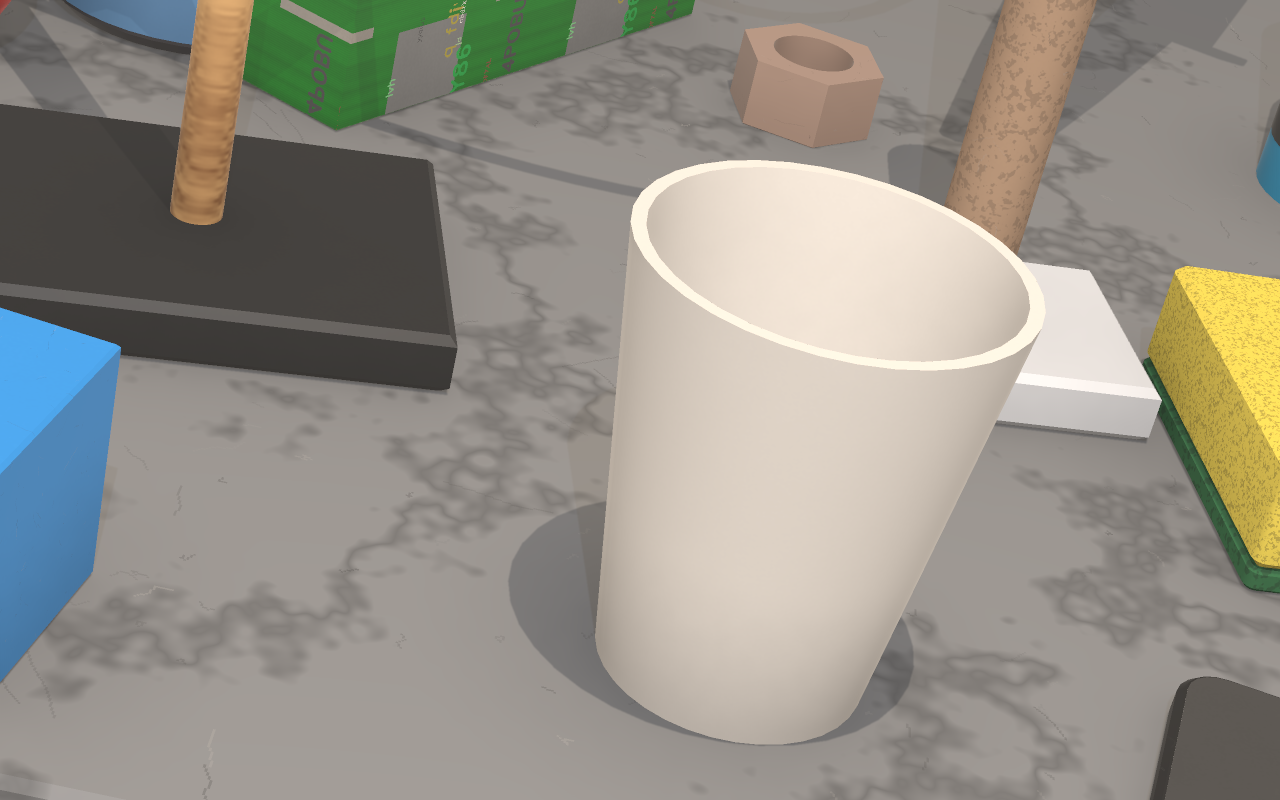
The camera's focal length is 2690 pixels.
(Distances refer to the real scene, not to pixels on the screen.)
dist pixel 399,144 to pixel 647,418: 248 mm.
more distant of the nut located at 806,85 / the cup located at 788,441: The nut.
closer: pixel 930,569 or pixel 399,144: Pixel 930,569.
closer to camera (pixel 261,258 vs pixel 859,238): Pixel 859,238.
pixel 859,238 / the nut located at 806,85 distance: 240 mm.
